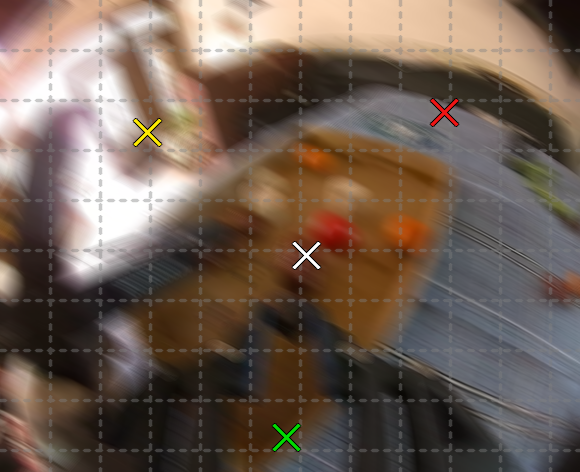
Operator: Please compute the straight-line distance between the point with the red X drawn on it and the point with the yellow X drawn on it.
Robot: 3237 mm
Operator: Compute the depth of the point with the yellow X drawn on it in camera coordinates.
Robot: 2286 mm
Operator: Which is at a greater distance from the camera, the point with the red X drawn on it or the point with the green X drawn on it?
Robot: The point with the red X drawn on it
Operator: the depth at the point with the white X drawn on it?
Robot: 153 mm
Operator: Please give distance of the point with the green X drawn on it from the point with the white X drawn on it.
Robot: 123 mm
